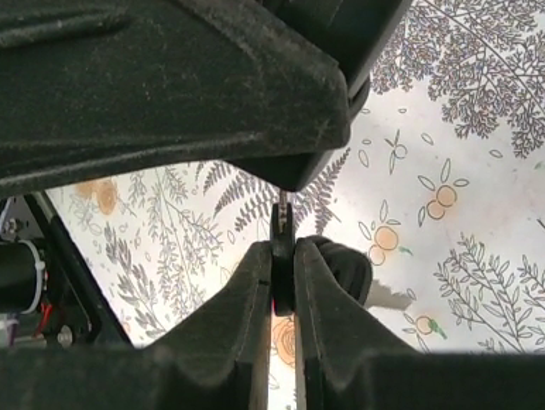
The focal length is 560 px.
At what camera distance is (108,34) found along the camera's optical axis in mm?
79

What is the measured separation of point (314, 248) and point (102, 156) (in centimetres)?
6.3

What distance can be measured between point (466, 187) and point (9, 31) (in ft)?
0.656

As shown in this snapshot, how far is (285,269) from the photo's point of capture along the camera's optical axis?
130 millimetres

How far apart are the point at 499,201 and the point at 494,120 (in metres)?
0.034

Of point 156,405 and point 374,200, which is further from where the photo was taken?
point 374,200

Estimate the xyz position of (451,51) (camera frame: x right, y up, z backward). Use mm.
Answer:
(80, 69, -243)

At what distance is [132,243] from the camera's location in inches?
16.38

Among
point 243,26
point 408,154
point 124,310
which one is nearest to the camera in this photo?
point 243,26

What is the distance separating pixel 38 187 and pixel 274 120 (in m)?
0.040

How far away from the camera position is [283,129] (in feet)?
0.271

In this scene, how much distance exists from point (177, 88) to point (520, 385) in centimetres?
6.4

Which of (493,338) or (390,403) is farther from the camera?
(493,338)

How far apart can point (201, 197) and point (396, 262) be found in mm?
149

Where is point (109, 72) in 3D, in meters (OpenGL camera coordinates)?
(-0.024, 0.020, -0.082)

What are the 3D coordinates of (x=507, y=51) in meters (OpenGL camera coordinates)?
(0.098, 0.064, -0.225)

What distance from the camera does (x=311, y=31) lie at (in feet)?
0.274

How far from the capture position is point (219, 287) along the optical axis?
0.347 m

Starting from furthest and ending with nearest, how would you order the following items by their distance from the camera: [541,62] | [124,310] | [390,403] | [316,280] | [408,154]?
[124,310], [408,154], [541,62], [316,280], [390,403]

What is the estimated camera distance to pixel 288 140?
0.274ft

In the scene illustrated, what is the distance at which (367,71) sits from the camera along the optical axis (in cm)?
8.9

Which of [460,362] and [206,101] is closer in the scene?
[460,362]

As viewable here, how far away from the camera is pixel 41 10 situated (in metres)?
0.078
